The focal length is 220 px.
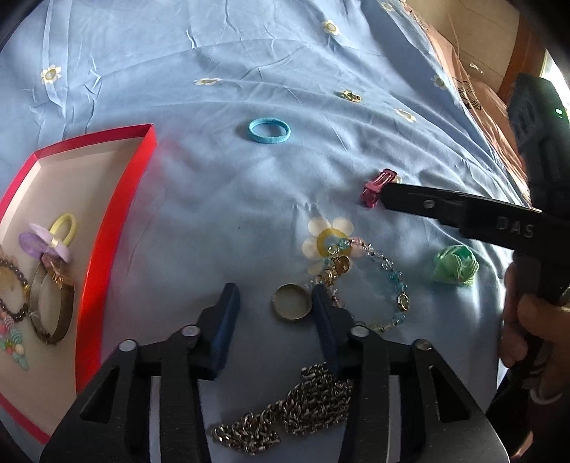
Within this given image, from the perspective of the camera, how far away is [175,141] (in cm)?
19.5

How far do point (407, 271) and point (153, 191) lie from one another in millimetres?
206

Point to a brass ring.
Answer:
(291, 302)

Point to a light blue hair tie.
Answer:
(269, 129)

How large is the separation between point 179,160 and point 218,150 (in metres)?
0.038

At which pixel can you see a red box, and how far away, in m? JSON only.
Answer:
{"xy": [118, 221], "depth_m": 0.129}

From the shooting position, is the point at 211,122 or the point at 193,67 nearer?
the point at 211,122

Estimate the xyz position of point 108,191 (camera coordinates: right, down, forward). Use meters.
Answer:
(-0.150, -0.039, 0.154)

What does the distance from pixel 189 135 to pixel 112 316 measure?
181 mm

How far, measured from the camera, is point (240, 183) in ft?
0.551

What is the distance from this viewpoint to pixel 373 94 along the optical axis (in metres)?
0.338

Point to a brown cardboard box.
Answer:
(473, 71)

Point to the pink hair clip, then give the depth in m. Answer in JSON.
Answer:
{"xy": [374, 188], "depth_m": 0.160}

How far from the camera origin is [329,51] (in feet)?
1.135

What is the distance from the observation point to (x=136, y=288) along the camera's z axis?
11.5 centimetres

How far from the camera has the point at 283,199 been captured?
16.3 cm

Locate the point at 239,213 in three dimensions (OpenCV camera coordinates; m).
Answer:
(-0.025, -0.015, 0.153)

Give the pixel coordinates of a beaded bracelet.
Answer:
(370,281)

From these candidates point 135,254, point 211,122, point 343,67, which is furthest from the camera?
point 343,67

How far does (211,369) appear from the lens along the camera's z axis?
6.3 cm

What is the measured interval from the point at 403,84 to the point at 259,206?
1.790 feet

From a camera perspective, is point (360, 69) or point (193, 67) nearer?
point (193, 67)

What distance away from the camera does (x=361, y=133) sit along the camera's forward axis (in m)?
0.216
